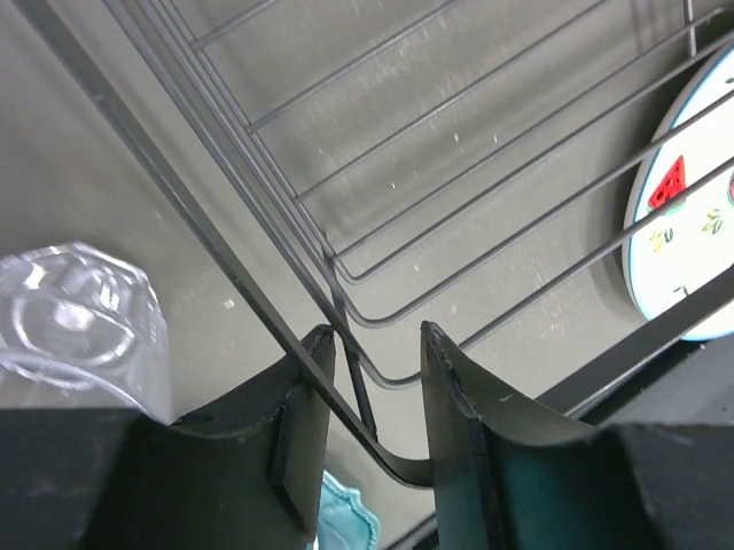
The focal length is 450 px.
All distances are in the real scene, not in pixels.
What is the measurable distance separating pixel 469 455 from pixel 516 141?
0.619 ft

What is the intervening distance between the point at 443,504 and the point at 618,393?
32.1 centimetres

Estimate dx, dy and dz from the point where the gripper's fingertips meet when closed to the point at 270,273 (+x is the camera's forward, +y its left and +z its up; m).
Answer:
(0.057, 0.048, 0.020)

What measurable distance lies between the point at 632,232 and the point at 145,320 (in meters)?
0.254

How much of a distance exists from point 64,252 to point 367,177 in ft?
0.413

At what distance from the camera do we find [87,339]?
188mm

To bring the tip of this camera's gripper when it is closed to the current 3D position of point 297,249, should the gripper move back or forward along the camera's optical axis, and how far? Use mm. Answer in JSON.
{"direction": "forward", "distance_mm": 63}

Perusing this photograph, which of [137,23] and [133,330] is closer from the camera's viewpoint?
[137,23]

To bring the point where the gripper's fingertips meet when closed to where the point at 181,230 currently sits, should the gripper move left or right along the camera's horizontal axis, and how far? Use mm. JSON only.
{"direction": "left", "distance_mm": 81}

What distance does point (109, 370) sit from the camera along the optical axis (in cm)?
19.7

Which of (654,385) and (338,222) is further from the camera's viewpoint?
(654,385)

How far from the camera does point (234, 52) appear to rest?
0.165 meters

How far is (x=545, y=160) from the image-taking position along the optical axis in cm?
23.0

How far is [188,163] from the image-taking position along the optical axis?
176mm

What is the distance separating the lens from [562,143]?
22.6cm

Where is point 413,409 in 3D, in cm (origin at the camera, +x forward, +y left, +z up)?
(27.4, -2.5, -8.2)

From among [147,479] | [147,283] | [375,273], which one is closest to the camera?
[147,479]

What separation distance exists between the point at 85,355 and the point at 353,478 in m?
0.172

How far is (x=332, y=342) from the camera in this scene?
0.429 feet

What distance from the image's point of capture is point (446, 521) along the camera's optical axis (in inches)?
3.39

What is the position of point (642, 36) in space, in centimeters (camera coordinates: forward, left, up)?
(21.7, -13.2, 11.8)

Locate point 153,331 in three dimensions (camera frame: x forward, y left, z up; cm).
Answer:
(19.7, 9.7, -2.5)

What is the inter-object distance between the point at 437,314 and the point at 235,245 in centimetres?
11.5

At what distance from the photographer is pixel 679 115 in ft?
0.751

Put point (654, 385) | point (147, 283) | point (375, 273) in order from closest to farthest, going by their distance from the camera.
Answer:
point (147, 283), point (375, 273), point (654, 385)

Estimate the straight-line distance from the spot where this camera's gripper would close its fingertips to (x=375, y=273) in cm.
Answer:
7.6

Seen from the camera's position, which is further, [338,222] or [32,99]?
[338,222]
